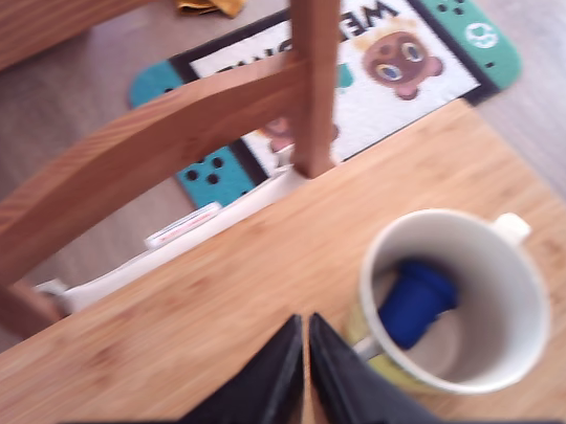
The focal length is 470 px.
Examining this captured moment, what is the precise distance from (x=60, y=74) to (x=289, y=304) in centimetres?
106.5

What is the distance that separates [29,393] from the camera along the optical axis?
0.251m

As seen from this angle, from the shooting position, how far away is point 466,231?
23.1cm

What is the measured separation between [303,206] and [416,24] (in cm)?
106.9

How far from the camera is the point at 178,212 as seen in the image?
3.241ft

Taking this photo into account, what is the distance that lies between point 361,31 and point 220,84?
3.098ft

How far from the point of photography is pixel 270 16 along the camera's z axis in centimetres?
122.8

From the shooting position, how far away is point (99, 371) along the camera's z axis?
259mm

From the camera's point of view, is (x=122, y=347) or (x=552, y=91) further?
(x=552, y=91)

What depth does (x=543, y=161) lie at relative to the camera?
1111 mm

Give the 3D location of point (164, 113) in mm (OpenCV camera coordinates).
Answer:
(-80, -66, 321)

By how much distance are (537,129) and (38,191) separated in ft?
3.784

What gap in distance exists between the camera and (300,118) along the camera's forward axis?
0.426 m

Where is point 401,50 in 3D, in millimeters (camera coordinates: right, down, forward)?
(292, -397, 1173)

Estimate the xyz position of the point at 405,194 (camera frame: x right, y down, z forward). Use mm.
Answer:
(82, -12, 317)

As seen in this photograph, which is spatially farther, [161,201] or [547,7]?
[547,7]

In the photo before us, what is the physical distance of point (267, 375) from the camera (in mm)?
94

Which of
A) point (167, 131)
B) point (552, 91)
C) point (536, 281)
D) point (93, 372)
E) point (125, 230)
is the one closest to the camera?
point (536, 281)

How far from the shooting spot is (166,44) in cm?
117.8

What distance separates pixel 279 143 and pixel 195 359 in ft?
2.699

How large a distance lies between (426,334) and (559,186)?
39.01 inches

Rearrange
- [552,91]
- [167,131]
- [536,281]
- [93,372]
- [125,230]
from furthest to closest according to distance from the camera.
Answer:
[552,91]
[125,230]
[167,131]
[93,372]
[536,281]
